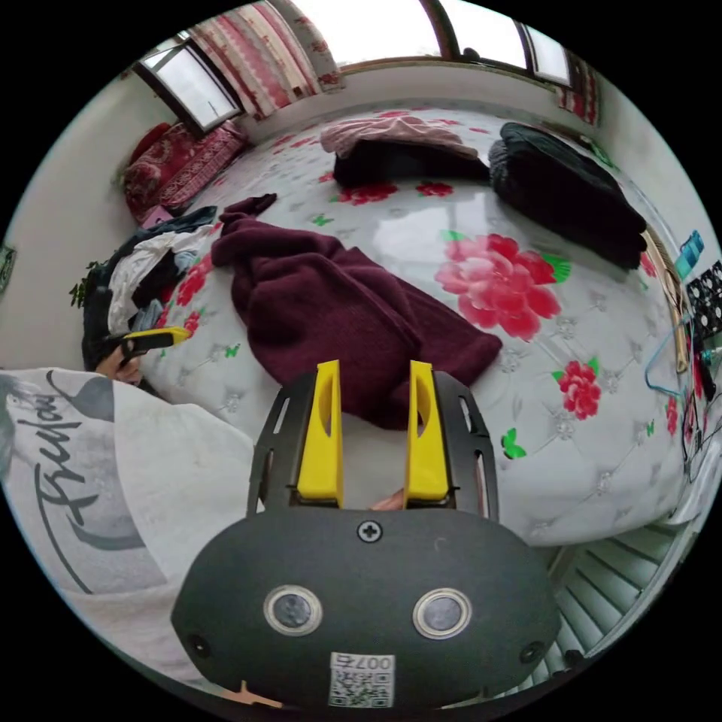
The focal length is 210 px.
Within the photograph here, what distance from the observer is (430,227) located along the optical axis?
1.086 ft

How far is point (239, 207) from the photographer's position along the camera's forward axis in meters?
0.465

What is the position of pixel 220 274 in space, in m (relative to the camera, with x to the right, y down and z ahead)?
(-0.374, -0.248, 0.453)

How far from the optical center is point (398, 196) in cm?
37.9

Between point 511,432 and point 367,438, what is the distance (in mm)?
183

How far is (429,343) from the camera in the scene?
271 millimetres

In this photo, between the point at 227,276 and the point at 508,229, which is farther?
the point at 227,276

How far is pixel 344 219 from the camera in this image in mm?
390

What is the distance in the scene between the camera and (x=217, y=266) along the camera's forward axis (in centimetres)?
46.9

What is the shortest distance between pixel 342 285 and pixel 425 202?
29.8 cm

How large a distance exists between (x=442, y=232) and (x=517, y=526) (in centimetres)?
47.2

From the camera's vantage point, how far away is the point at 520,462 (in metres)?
0.200

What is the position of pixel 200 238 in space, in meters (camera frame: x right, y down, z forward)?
(-0.625, -0.501, 0.578)

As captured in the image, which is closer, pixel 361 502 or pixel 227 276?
pixel 361 502

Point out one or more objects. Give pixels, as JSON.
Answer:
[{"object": "black garment", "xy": [562, 181]}]

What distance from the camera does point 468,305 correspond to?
10.73 inches

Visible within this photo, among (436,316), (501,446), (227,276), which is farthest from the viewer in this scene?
(227,276)

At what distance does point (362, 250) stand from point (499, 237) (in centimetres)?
25.8
